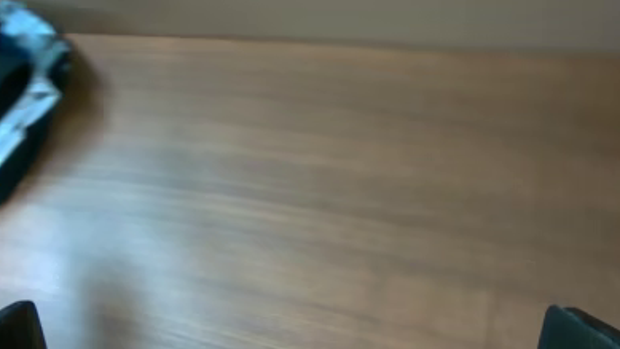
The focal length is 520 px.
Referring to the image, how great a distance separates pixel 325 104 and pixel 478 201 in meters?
0.209

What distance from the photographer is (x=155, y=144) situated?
0.636 m

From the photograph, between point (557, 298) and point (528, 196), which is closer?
point (557, 298)

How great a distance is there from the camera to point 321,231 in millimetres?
540

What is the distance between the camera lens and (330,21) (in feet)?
2.048

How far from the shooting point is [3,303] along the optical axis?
0.568 metres

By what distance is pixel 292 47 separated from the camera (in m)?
0.673

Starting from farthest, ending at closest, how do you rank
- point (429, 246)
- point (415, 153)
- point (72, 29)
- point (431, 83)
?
1. point (72, 29)
2. point (431, 83)
3. point (415, 153)
4. point (429, 246)

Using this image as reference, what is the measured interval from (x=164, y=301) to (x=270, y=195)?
0.154 m

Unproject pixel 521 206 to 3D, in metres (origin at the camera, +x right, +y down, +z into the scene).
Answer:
(0.209, 0.031, 0.515)

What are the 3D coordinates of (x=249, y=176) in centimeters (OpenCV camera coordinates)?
(-6.9, 0.1, 58.9)

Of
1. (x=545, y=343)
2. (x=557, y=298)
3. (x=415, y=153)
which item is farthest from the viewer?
(x=415, y=153)

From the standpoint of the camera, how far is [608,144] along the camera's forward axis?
0.528m

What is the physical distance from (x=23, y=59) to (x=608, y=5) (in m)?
0.657

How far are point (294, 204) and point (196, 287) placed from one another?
0.432 ft

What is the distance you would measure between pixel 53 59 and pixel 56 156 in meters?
0.134

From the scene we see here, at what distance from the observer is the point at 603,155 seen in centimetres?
52.3

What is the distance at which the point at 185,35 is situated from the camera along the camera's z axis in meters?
0.716

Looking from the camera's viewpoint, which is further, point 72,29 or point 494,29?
point 72,29

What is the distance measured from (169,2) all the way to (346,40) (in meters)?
0.236

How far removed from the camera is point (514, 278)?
484 mm

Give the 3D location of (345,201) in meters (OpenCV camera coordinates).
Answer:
(0.037, 0.028, 0.552)
